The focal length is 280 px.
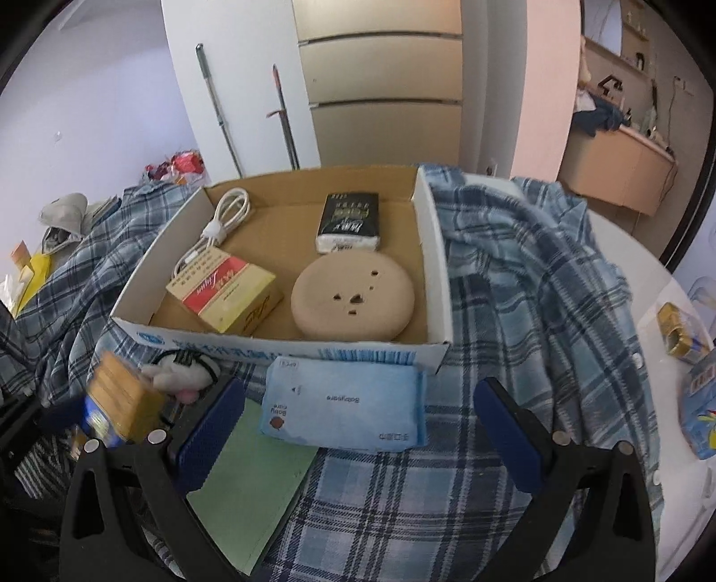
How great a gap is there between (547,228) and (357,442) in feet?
0.602

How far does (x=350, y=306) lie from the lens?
0.553 ft

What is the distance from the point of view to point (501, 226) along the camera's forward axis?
19.5 centimetres

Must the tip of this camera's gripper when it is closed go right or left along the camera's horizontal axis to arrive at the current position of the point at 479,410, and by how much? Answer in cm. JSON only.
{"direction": "right", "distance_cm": 4.9}

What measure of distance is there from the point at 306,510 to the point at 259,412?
0.208ft

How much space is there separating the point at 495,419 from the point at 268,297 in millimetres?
155

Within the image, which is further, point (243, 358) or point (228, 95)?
point (228, 95)

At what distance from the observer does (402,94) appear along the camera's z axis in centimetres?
70.2

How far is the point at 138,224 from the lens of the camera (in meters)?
0.277

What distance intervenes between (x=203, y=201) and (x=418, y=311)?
10.04 inches

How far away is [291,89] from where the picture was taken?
1082 millimetres

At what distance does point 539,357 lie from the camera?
134mm

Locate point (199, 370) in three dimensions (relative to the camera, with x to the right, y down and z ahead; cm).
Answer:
(-9.9, 4.5, 14.8)

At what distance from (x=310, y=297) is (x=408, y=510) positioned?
0.138 metres

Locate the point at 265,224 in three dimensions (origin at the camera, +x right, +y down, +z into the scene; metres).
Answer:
(-0.091, -0.074, 0.255)

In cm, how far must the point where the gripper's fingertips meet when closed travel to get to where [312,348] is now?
2.6

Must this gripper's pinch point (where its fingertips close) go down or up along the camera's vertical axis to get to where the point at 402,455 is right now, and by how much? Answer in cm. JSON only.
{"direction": "down", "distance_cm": 4.5}

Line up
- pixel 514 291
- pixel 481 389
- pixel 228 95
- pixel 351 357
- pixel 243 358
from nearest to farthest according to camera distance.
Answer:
pixel 481 389, pixel 351 357, pixel 243 358, pixel 514 291, pixel 228 95

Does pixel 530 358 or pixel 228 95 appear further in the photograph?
pixel 228 95

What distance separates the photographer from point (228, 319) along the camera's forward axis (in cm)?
16.1

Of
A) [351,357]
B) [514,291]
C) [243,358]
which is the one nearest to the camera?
[351,357]

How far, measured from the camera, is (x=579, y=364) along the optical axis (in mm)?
120

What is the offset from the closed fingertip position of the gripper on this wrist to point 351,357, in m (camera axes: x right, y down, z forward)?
(-0.004, -0.007, 0.007)

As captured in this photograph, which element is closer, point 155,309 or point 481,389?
point 481,389

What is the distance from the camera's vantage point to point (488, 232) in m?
0.205

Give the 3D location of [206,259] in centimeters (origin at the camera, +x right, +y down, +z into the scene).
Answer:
(-12.4, -3.3, 20.1)

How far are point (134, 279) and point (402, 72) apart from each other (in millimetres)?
898
